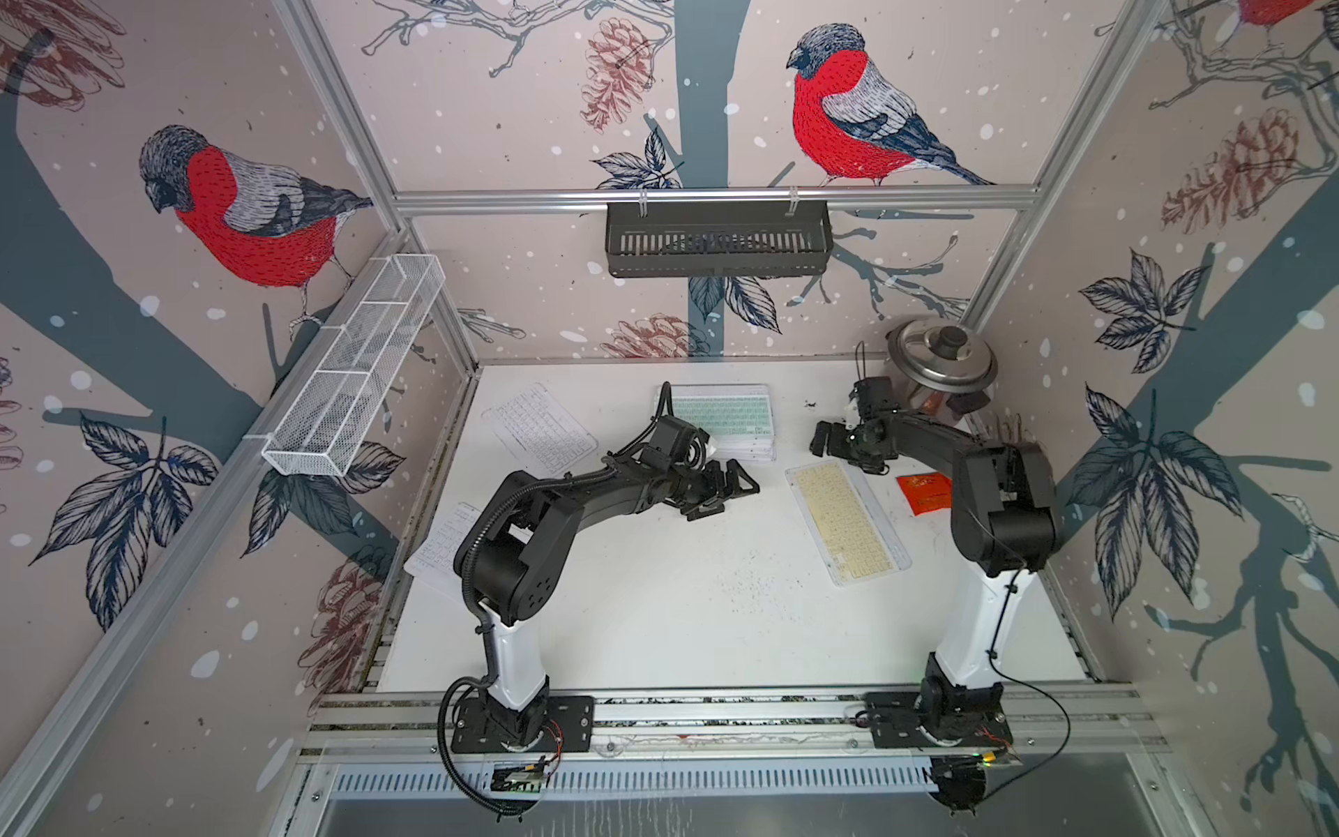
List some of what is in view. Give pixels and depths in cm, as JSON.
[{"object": "aluminium frame rail base", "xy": [1110, 723], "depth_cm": 76.1}, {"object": "black hanging wire basket", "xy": [689, 245], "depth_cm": 106.7}, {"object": "steel rice cooker", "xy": [938, 358], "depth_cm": 96.6}]
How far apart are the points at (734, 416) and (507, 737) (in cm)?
67.6
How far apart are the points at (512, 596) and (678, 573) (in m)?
0.452
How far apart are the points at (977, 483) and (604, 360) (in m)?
0.908
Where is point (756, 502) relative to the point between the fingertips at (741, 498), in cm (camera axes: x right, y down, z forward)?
3.7, 2.3, 8.0
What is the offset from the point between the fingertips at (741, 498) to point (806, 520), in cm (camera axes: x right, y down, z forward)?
13.0, 5.4, 5.9
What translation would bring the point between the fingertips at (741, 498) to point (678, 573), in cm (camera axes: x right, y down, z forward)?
-11.2, 13.2, -0.7
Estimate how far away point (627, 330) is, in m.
1.222
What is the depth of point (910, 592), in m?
0.900
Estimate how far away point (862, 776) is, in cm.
71.1
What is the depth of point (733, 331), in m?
1.222
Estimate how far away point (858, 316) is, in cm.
119.9
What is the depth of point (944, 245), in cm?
104.9
